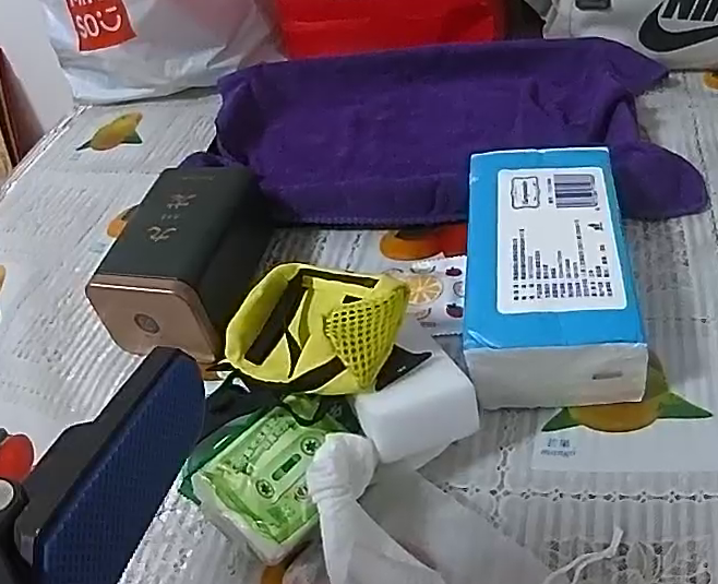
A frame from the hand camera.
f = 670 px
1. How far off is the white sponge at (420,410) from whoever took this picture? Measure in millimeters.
304 millimeters
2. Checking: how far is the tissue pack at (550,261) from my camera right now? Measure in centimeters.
34.0 centimeters
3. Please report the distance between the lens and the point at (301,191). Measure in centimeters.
46.7 centimeters
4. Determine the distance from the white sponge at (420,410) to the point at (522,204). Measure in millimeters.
141 millimeters
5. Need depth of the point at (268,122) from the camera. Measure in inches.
23.8 inches
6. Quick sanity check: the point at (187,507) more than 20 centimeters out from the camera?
Yes
